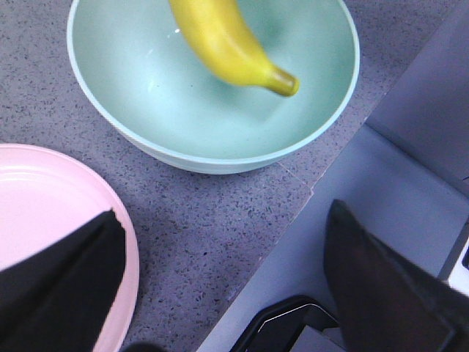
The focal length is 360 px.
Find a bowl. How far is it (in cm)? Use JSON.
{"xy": [201, 124], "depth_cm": 30.7}
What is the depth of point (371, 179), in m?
1.19
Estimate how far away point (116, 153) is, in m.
0.30
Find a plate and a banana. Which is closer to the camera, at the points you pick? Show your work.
Plate: at (51, 193), depth ≈ 27.3 cm
Banana: at (214, 28), depth ≈ 23.5 cm
Comparison: 23.5 < 27.3
Closer to the camera: banana
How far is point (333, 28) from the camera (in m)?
0.27
